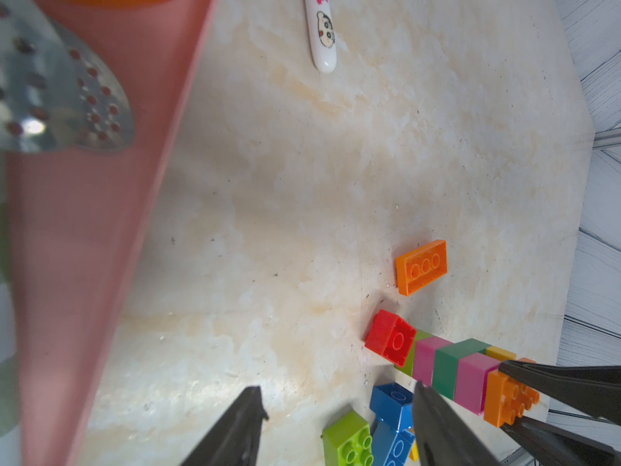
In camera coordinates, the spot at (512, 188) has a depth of 35.1 centimetres.
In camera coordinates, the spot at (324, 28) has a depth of 16.2 centimetres.
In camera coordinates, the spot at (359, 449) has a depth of 18.3 centimetres.
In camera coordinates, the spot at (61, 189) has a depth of 11.0 centimetres.
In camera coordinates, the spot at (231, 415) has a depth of 7.5 centimetres.
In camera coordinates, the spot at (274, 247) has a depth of 16.2 centimetres.
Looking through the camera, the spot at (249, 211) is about 15.2 centimetres away.
